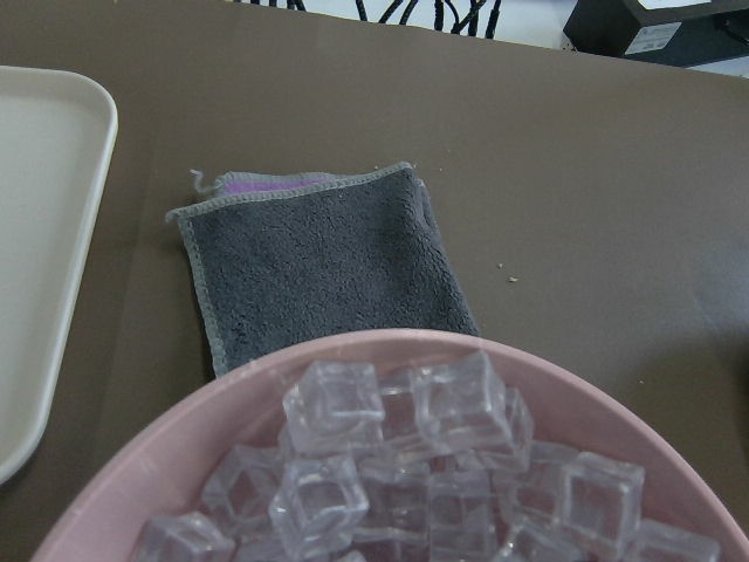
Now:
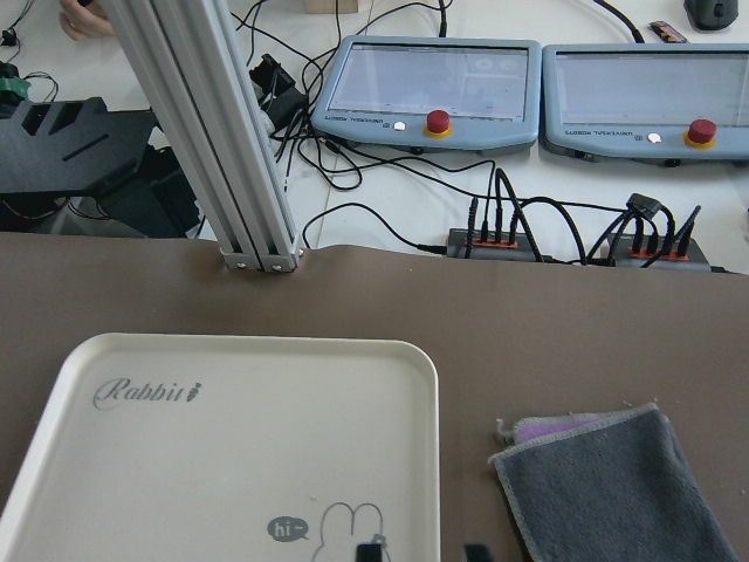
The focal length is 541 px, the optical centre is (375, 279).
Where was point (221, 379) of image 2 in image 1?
out of view
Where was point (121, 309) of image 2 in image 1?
out of view
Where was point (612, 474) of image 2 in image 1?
[340, 240]
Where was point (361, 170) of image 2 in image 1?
out of view
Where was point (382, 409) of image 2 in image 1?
[30, 160]
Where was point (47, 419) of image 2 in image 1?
out of view
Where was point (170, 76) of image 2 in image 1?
out of view
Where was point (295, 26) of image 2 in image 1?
out of view
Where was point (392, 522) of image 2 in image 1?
[11, 301]
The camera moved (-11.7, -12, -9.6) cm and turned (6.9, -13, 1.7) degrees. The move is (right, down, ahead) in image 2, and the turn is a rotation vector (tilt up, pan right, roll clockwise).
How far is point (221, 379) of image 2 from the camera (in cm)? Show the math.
Same point in image 1: out of view, so can't triangulate
Depth: about 43.9 cm
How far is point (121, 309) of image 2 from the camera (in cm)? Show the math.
Same point in image 1: out of view, so can't triangulate
Depth: about 48.6 cm
